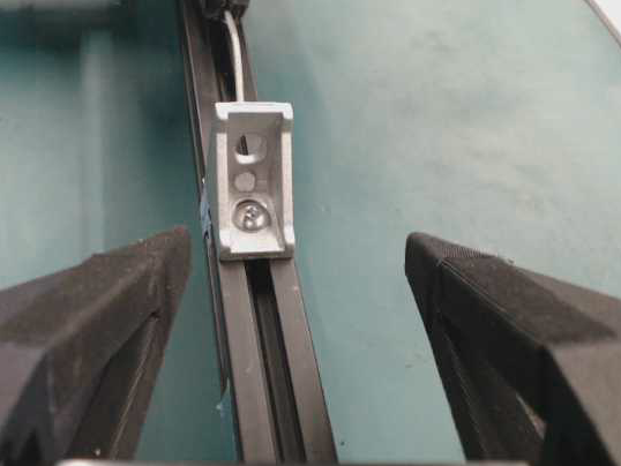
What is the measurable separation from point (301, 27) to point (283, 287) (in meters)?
0.173

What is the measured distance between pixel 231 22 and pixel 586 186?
0.478ft

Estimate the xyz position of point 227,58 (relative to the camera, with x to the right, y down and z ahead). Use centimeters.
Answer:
(-2.7, -5.7, 23.9)

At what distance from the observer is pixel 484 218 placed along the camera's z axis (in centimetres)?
25.9

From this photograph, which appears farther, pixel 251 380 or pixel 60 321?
pixel 251 380

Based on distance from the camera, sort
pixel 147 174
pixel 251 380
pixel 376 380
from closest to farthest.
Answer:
pixel 251 380
pixel 376 380
pixel 147 174

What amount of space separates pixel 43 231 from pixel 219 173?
0.242ft

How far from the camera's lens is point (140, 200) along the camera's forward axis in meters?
0.236

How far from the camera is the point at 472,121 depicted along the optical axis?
29.4 centimetres

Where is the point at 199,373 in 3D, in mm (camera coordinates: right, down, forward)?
(-30, 38, 199)

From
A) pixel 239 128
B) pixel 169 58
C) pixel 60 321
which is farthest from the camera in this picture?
pixel 169 58

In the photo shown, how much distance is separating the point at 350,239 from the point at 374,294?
0.023 meters

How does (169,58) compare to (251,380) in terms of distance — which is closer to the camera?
(251,380)

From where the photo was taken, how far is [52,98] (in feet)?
0.853

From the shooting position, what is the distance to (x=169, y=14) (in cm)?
30.5

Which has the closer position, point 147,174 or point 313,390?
point 313,390

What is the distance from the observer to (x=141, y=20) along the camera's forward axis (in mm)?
300

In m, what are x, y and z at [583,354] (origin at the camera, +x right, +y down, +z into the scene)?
(0.034, 0.015, 0.092)

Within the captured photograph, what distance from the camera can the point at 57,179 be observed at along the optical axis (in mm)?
236

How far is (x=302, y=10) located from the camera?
0.326 meters

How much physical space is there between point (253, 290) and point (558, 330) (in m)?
0.093

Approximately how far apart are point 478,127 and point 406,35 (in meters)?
0.063

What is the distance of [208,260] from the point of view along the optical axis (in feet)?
0.632
